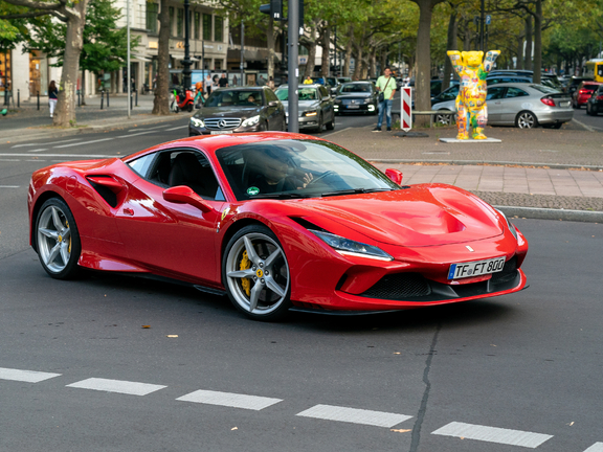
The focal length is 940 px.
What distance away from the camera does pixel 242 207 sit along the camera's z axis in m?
6.38

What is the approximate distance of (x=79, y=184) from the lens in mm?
7730

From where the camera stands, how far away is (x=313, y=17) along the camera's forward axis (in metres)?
60.9

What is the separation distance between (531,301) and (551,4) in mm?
53475

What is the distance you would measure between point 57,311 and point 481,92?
18.0 metres

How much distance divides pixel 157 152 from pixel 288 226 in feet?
6.06

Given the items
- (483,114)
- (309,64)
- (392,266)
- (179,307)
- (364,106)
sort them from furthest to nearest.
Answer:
(309,64)
(364,106)
(483,114)
(179,307)
(392,266)

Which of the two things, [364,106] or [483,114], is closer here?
[483,114]

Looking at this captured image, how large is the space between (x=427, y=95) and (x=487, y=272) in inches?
924

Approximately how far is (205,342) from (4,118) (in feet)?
112

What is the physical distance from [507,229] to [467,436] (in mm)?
2743

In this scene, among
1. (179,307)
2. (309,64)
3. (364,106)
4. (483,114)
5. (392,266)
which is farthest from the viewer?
(309,64)

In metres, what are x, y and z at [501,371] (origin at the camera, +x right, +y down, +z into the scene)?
(1.08, 0.78, 5.08)

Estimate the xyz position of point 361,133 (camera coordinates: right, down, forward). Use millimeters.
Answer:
(1769, -2723, 27776)

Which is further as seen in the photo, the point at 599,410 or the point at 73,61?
the point at 73,61

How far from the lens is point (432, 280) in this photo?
5910 mm

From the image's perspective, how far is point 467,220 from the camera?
21.0 feet

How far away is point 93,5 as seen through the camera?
4986 centimetres

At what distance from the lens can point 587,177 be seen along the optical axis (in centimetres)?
1571

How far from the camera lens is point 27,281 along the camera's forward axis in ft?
25.8

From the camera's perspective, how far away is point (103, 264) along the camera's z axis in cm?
750

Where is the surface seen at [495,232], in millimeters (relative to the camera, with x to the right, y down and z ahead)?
(1305, 46, 6366)

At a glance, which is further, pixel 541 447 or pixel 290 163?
pixel 290 163
